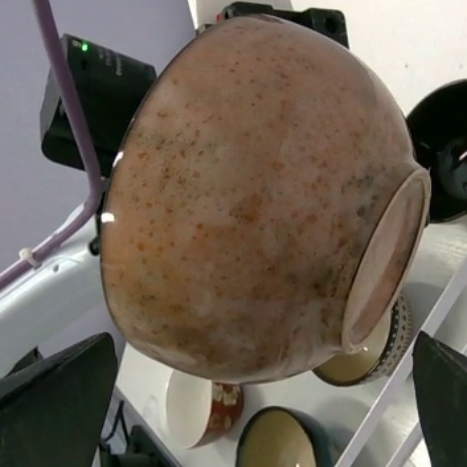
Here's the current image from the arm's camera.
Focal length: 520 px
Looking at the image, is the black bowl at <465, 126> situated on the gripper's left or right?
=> Right.
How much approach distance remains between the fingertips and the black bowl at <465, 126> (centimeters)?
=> 29.0 centimeters.
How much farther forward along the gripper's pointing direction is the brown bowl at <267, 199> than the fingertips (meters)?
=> 0.020 meters.
